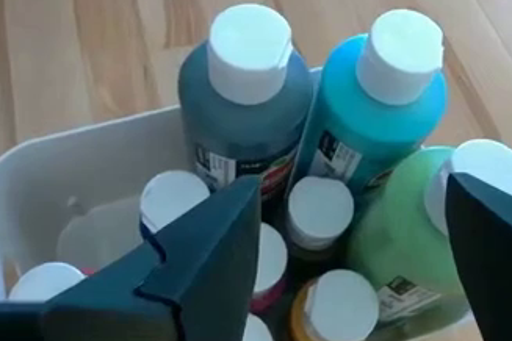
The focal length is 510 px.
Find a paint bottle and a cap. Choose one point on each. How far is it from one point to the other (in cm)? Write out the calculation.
Paint bottle: pixel (245, 85), depth: about 16.8 cm
Cap: pixel (251, 32), depth: about 16.6 cm
Offset across the image: about 1.7 cm
Depth offset = 16.8 - 16.6 = 0.2 cm
Straight-line distance = sqrt(offset across the image^2 + depth offset^2) = sqrt(1.7^2 + 0.2^2) = 1.7 cm
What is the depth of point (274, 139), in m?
0.18
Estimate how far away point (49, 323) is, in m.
0.03
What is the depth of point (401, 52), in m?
0.17
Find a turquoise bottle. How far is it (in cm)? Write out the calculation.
Location: (379, 104)
Edge pixels: (320, 85), (436, 121)
Span in pixels = sqrt((436 - 320)^2 + (121 - 85)^2) = 121 px
Physical span: about 4.6 cm
Depth = focal length * physical span / span in pixels = 510 * 4.6 / 121 = 19.4 cm
